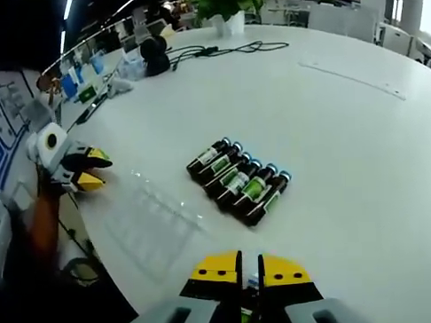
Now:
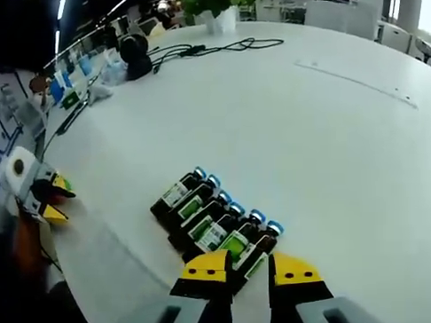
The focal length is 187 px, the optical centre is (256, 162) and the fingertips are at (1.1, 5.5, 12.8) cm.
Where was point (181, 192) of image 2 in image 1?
[212, 153]
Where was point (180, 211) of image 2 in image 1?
[212, 167]
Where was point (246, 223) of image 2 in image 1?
[263, 172]
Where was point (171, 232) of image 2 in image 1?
[205, 183]
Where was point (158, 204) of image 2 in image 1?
[193, 163]
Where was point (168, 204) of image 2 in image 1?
[202, 162]
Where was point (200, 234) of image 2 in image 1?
[229, 180]
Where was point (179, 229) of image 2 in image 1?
[212, 179]
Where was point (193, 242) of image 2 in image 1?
[224, 186]
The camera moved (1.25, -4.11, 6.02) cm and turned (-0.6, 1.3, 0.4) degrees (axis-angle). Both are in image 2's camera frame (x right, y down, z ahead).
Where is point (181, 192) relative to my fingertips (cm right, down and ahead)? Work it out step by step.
In image 1: (212, 153)
Lens distortion: small
Corrected for the turn = (212, 153) rotated by (0.6, -1.3, -0.4) degrees = (207, 151)
Shift in y = 151 − 192 = -41 px
Pixels from centre = 151 − 162 = -11 px
Depth = (focal length × move down − pixels from centre × move ahead) ÷ shift = (187 × (-4.11) − (-11) × 6.02) ÷ (-41) = (-768.57 − (-66.22)) ÷ (-41) = -702.35 ÷ (-41) = 17.1 cm
Right of the camera ≈ -7.4 cm
Down from the camera ≈ 2.9 cm
From the fingertips = (right, down, depth) − fingertips = (-7.4, 2.9, 17.1) − (1.1, 5.5, 12.8) = (-8.5, -2.6, 4.3) cm
Between the fingers? no
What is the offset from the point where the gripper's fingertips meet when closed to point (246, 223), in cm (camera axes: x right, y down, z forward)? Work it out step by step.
In image 1: (263, 172)
Lens distortion: small
Corrected for the turn = (263, 172) rotated by (0.6, -1.3, -0.4) degrees = (259, 170)
Shift in y = 170 − 223 = -53 px
Pixels from centre = 170 − 162 = 8 px
Depth = (focal length × move down − pixels from centre × move ahead) ÷ shift = (187 × (-4.11) − 8 × 6.02) ÷ (-53) = (-768.57 − 48.16) ÷ (-53) = -816.73 ÷ (-53) = 15.4 cm
Right of the camera ≈ -0.9 cm
Down from the camera ≈ 5.2 cm
From the fingertips = (right, down, depth) − fingertips = (-0.9, 5.2, 15.4) − (1.1, 5.5, 12.8) = (-2.0, -0.3, 2.6) cm
Between the fingers? no
